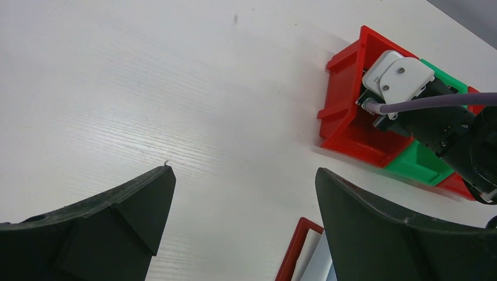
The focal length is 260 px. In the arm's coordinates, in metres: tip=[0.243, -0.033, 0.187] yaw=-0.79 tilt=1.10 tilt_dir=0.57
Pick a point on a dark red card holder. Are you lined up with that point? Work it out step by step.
Dark red card holder: pixel (306, 225)
Where the gripper would land, going straight down: (196, 179)
Error right in the picture ≈ 0.159 m
Error up in the picture ≈ -0.062 m
Picture right, in the arm's axes = (cos(yaw), sin(yaw)) = (cos(-0.79), sin(-0.79)) = (0.704, -0.710)
Picture up, in the arm's axes = (-sin(yaw), cos(yaw)) = (0.710, 0.704)
Move = error right × picture right + error up × picture up = 0.159 × (0.704, -0.710) + (-0.062) × (0.710, 0.704) = (0.068, -0.157) m
New position = tip + move = (0.243, -0.033) + (0.068, -0.157) = (0.311, -0.190) m
Distance to move = √(0.068² + (-0.157)²) = 0.171 m
Lined up (within 0.02 m)? 0.171 ≥ 0.02, so no
